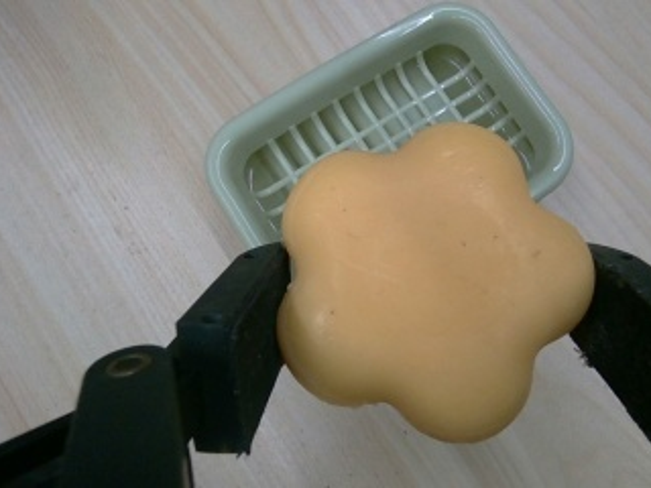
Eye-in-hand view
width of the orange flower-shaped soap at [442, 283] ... 6 cm
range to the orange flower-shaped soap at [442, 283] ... 8 cm
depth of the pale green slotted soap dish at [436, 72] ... 18 cm
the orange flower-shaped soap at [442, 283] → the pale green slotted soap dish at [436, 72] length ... 13 cm
